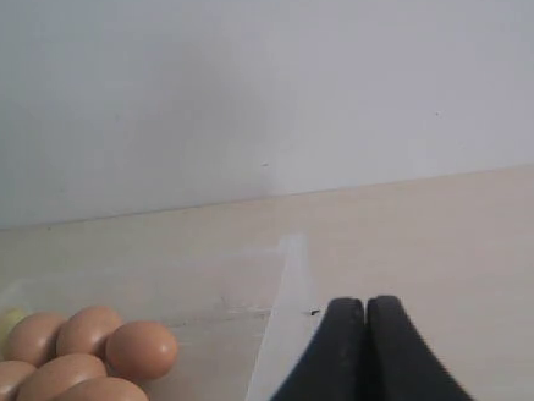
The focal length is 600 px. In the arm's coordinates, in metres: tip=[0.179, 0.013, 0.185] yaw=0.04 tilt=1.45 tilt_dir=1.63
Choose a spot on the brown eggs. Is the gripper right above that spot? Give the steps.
Brown eggs: pixel (77, 388)
Going straight down, the gripper lands: below the image
Gap right in the image ~ -0.194 m
Gap up in the image ~ 0.185 m
Image right, in the arm's axes = (cos(yaw), sin(yaw)) = (cos(0.04), sin(0.04)) = (0.999, 0.040)
Image up, in the arm's axes = (-sin(yaw), cos(yaw)) = (-0.040, 0.999)
Move = gap right * image right + gap up * image up = -0.194 * (0.999, 0.040) + 0.185 * (-0.040, 0.999) = (-0.201, 0.177) m
Target = tip + move = (0.179, 0.013) + (-0.201, 0.177) = (-0.022, 0.190) m
Distance to move = sqrt((-0.201)**2 + 0.177**2) = 0.268 m
Lined up (within 0.02 m)? 0.268 >= 0.02, so no
